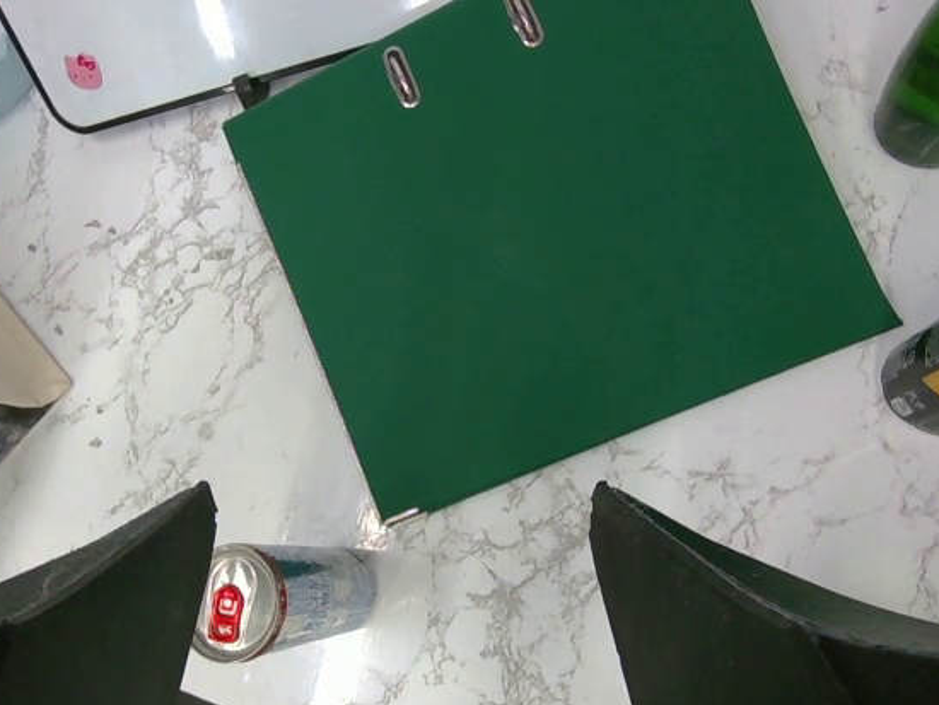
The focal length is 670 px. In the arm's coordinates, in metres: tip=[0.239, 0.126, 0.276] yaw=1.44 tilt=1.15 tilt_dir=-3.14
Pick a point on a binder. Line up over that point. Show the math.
Binder: pixel (557, 222)
Where the gripper would land: (530, 556)
Error right in the picture ≈ 0.031 m
Error up in the picture ≈ 0.191 m
Picture right, in the arm's axes = (cos(yaw), sin(yaw)) = (cos(1.44), sin(1.44)) = (0.130, 0.991)
Picture up, in the arm's axes = (-sin(yaw), cos(yaw)) = (-0.991, 0.130)
Move = error right × picture right + error up × picture up = 0.031 × (0.130, 0.991) + 0.191 × (-0.991, 0.130) = (-0.185, 0.056) m
New position = tip + move = (0.239, 0.126) + (-0.185, 0.056) = (0.054, 0.182) m
Length of the move = √((-0.185)² + 0.056²) = 0.193 m
Already lined up (within 0.02 m)? 0.193 ≥ 0.02, so no
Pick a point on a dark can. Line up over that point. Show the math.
Dark can: pixel (917, 371)
Where the gripper would land: (530, 556)
Error right in the picture ≈ 0.195 m
Error up in the picture ≈ 0.080 m
Picture right, in the arm's axes = (cos(yaw), sin(yaw)) = (cos(1.44), sin(1.44)) = (0.130, 0.991)
Picture up, in the arm's axes = (-sin(yaw), cos(yaw)) = (-0.991, 0.130)
Move = error right × picture right + error up × picture up = 0.195 × (0.130, 0.991) + 0.080 × (-0.991, 0.130) = (-0.054, 0.204) m
New position = tip + move = (0.239, 0.126) + (-0.054, 0.204) = (0.185, 0.330) m
Length of the move = √((-0.054)² + 0.204²) = 0.211 m
Already lined up (within 0.02 m)? 0.211 ≥ 0.02, so no
